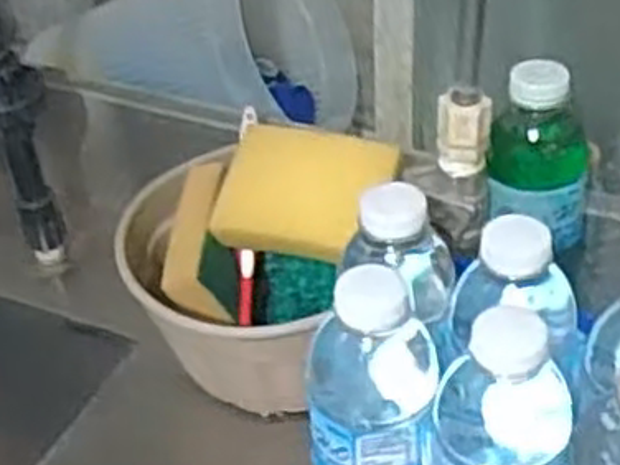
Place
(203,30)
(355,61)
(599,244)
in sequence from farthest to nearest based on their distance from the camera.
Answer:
(355,61)
(203,30)
(599,244)

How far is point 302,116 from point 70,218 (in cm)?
19.1

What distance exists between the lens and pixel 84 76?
0.828 m

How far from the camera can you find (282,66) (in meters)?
0.881

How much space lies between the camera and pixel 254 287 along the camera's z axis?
27.66 inches

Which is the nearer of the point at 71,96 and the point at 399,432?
the point at 399,432

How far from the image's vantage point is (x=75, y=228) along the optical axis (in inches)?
33.36

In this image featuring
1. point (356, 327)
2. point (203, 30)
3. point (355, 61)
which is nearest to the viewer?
point (356, 327)

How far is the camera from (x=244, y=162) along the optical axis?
2.276 ft

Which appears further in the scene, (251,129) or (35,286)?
(35,286)

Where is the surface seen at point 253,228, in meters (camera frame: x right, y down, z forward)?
(-0.035, -0.002, 0.684)

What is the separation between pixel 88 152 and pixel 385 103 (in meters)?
0.223

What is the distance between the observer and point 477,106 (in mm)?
575

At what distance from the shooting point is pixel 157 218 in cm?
71.0

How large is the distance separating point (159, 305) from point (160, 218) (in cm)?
8.5

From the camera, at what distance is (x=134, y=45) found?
31.77 inches

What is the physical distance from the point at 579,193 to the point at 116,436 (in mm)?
306

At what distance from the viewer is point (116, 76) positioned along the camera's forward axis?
81.5 centimetres

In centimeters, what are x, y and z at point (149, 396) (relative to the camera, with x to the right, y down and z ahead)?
(-9.9, 10.1, 68.6)

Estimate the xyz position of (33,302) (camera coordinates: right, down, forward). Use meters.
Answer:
(-0.200, 0.051, 0.816)

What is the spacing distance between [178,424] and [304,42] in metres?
0.326

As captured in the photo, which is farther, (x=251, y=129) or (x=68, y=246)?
(x=68, y=246)

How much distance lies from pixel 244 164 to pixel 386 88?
152 mm
